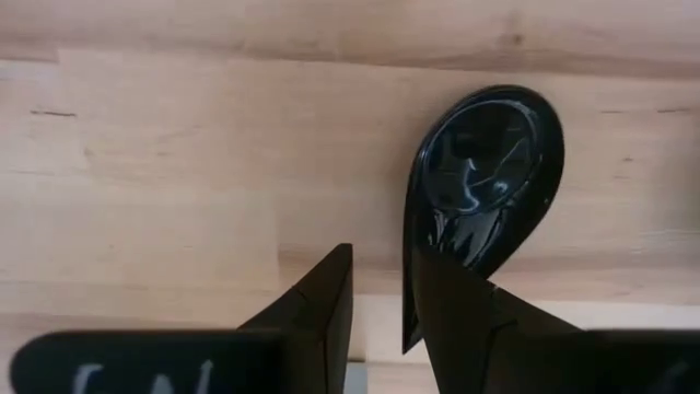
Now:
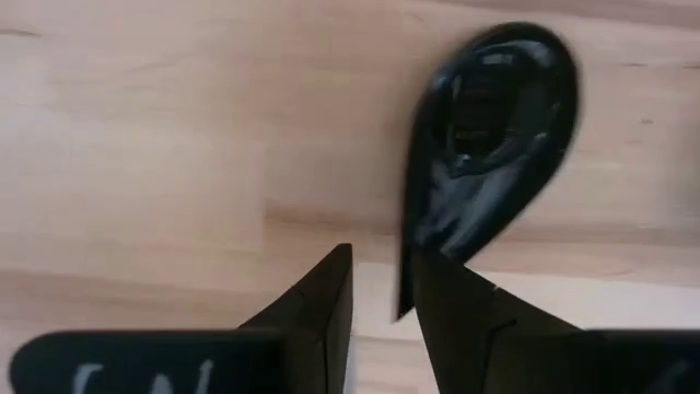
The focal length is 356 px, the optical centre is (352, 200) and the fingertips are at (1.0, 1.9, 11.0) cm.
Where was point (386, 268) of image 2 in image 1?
[393, 299]
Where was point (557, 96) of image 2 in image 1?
[541, 143]
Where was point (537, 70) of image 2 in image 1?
[521, 125]
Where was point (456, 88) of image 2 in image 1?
[447, 140]
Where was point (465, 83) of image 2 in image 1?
[456, 139]
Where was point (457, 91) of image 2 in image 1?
[448, 142]
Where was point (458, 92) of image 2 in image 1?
[449, 143]
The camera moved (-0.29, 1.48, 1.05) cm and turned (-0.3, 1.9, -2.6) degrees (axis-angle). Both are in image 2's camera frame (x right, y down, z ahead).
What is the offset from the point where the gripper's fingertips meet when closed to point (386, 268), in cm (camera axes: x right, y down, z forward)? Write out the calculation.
In image 1: (393, 299)
Lens distortion: small
Corrected for the turn = (393, 299) rotated by (0.3, -1.9, 2.6) degrees = (377, 298)
Parallax in y = 298 - 268 = 30 px
Pixels from centre = 298 - 200 = 98 px
Depth = (focal length * move down - pixels from centre * move ahead) / parallax = (356 * 1.48 - 98 * 1.05) / 30 = (526.88 - 102.9) / 30 = 423.98 / 30 = 14.1 cm
Right of the camera = (x - centre x) * depth / focal length = (386 - 352) * 14.1 / 356 = 1.3 cm
Down from the camera = (y - centre y) * depth / focal length = (268 - 200) * 14.1 / 356 = 2.7 cm
Offset = (right, down, depth) - fingertips = (1.3, 2.7, 14.1) - (1.0, 1.9, 11.0) = (0.3, 0.8, 3.1) cm
Is that point where the fingertips would close? no
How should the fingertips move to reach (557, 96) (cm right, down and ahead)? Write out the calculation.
In image 1: (541, 143)
Lens distortion: small
Corrected for the turn = (541, 143) rotated by (0.3, -1.9, 2.6) degrees = (529, 150)
Parallax in y = 150 - 96 = 54 px
Pixels from centre = 150 - 200 = -50 px
Depth = (focal length * move down - pixels from centre * move ahead) / parallax = (356 * 1.48 - (-50) * 1.05) / 54 = (526.88 - (-52.5)) / 54 = 579.38 / 54 = 10.7 cm
Right of the camera = (x - centre x) * depth / focal length = (557 - 352) * 10.7 / 356 = 6.2 cm
Down from the camera = (y - centre y) * depth / focal length = (96 - 200) * 10.7 / 356 = -3.1 cm
Offset = (right, down, depth) - fingertips = (6.2, -3.1, 10.7) - (1.0, 1.9, 11.0) = (5.2, -5.0, -0.3) cm
Is that point where the fingertips would close? no
